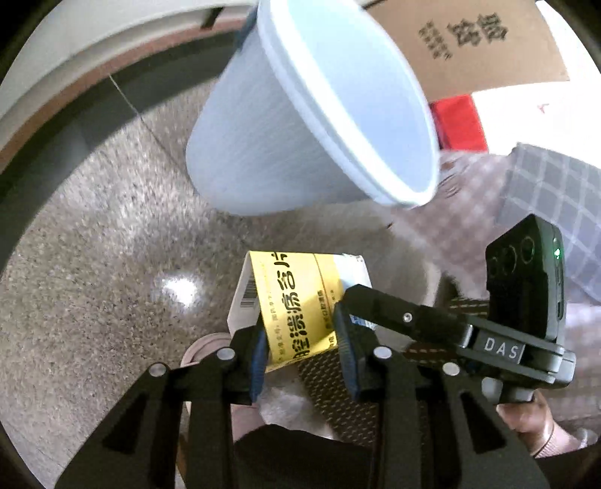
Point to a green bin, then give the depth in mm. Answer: I can't tell, because I don't see any green bin.
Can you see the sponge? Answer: No.
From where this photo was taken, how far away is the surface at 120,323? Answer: 252 mm.
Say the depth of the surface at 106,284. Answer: 242 mm.
